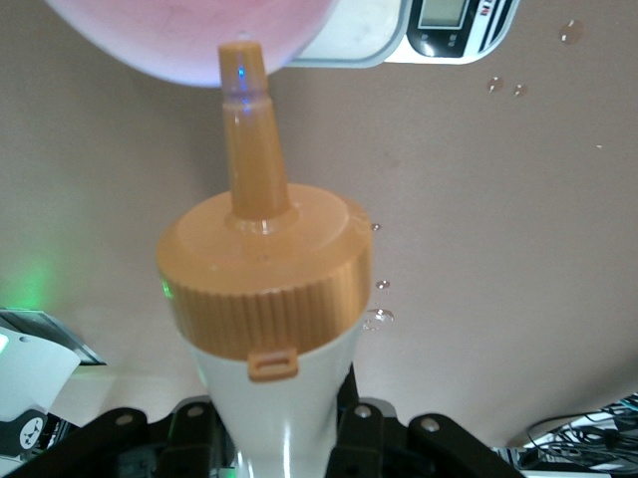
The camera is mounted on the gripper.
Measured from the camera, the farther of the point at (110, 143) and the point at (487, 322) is the point at (487, 322).
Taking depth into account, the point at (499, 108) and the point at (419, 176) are 2.9in apart.
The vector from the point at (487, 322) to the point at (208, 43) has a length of 18.3in.
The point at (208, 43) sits 4.7in from the camera.
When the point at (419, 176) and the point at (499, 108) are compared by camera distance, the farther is the point at (419, 176).
